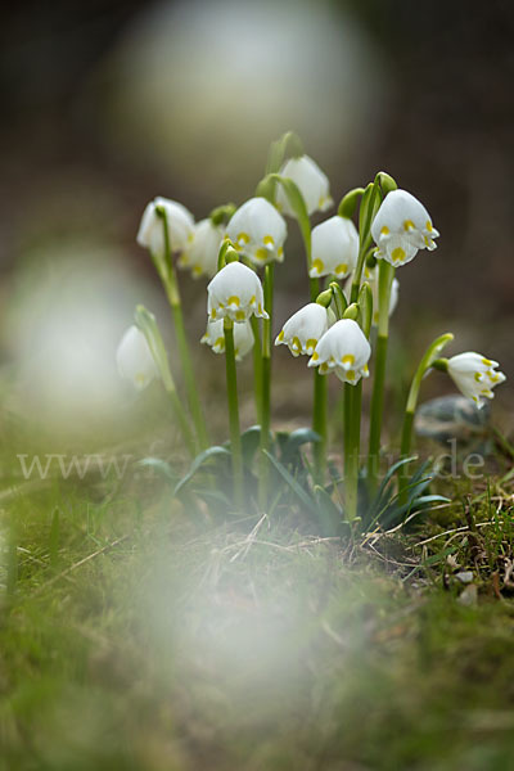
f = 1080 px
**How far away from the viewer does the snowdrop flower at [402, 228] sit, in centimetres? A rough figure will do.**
The camera is 39 cm from the snowdrop flower at [402, 228].

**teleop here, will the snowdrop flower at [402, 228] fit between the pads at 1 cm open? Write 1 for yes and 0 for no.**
0

